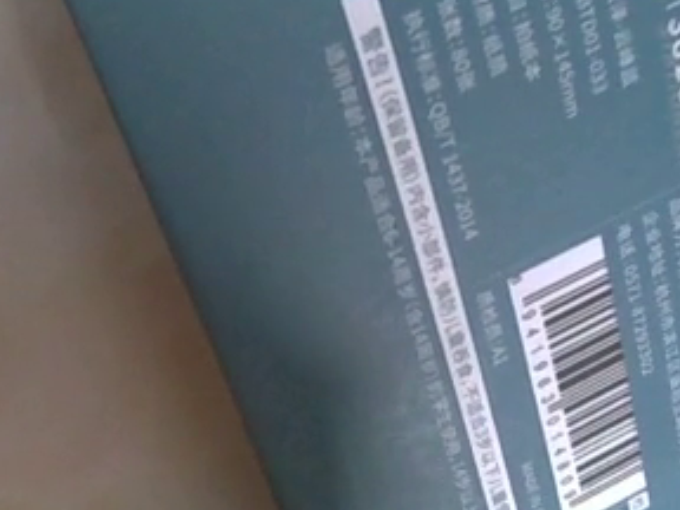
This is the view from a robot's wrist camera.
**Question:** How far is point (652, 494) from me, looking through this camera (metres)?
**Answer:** 0.098

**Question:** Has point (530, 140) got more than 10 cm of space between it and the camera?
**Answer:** no

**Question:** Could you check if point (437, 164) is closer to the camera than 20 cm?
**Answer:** yes

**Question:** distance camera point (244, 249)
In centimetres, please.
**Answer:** 7.5

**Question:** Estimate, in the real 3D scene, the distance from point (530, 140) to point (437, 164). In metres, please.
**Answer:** 0.009

